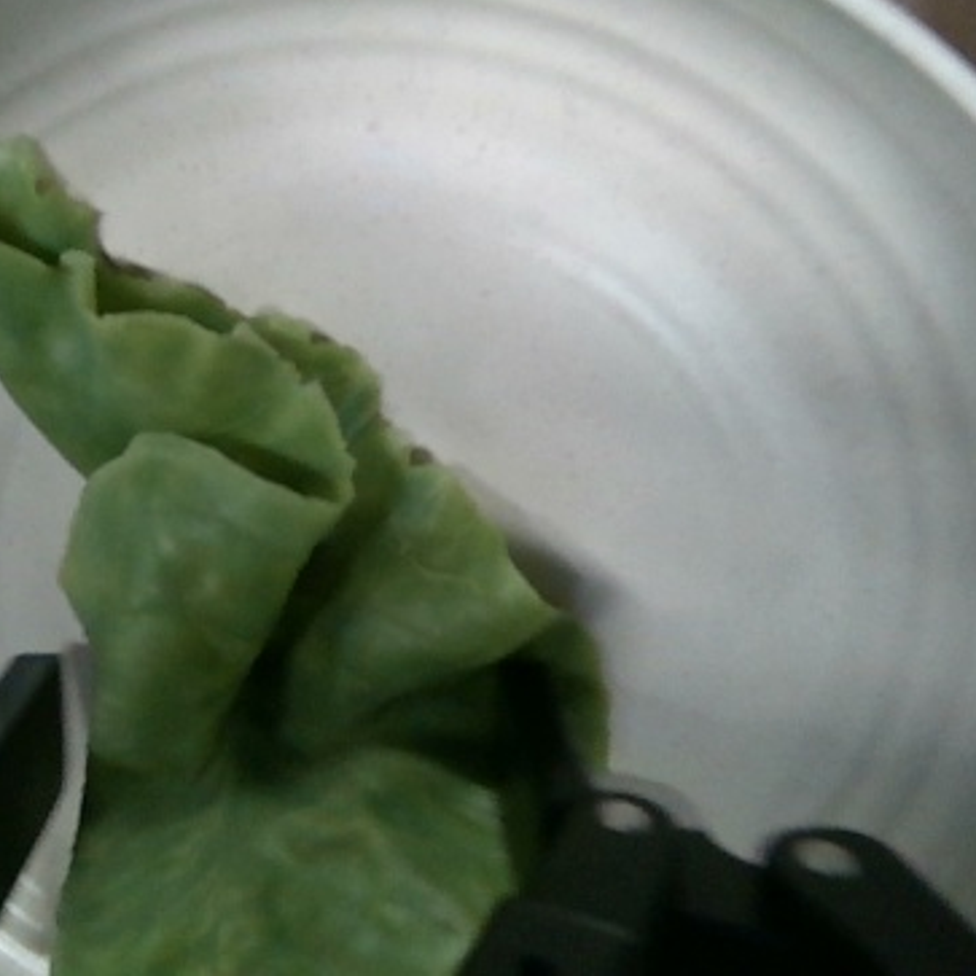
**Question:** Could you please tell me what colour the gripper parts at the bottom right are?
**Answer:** Black

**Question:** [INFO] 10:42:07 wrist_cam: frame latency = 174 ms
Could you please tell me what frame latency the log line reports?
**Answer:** The log line reports a frame latency of 174 ms.

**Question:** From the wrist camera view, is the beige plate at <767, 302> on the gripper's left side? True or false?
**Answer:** false

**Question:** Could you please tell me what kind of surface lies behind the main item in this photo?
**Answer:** A pale, round dish with ridges

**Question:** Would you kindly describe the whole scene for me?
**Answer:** A crumpled, leafy green item that looks like lettuce fills much of the left and lower part of the view, over a pale round dish with circular ridges. Black gripper parts are visible at the lower right and the left edge. The image is a little blurry.

